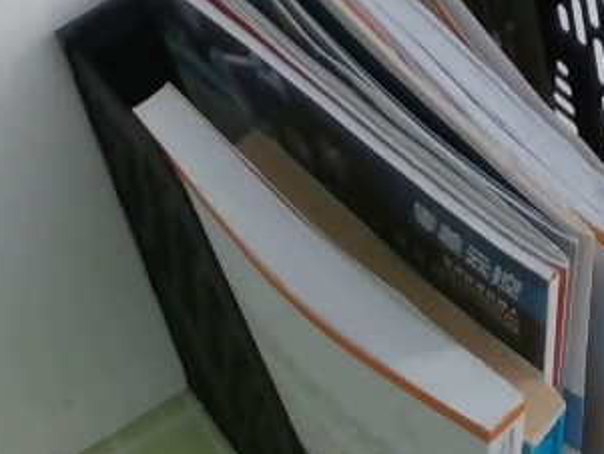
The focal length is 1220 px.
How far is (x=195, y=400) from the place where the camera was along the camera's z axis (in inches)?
28.30

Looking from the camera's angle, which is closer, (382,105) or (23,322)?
(382,105)

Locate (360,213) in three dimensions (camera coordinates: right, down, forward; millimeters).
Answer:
(21, -5, 446)

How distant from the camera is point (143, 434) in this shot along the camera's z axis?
70.9 centimetres

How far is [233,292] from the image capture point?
0.475 meters

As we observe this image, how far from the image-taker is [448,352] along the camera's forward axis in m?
0.375

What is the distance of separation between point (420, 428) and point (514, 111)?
0.115m

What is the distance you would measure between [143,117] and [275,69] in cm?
5.6

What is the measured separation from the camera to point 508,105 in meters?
0.426

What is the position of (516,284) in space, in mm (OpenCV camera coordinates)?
(65, 17, 372)

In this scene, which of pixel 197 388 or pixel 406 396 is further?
pixel 197 388

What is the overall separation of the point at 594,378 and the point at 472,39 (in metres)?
0.134

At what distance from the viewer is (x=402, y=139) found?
402mm

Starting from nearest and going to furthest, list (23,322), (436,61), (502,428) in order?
1. (502,428)
2. (436,61)
3. (23,322)

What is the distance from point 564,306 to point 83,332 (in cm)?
33.4

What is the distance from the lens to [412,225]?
410 millimetres

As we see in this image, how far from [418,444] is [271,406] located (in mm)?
140

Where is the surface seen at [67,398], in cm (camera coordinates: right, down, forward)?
(-13.0, 9.5, 66.7)

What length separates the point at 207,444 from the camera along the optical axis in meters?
0.699

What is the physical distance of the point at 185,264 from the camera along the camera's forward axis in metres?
0.531

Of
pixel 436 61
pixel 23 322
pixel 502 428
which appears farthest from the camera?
pixel 23 322

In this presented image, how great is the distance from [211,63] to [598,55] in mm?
231

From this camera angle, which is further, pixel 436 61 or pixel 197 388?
pixel 197 388
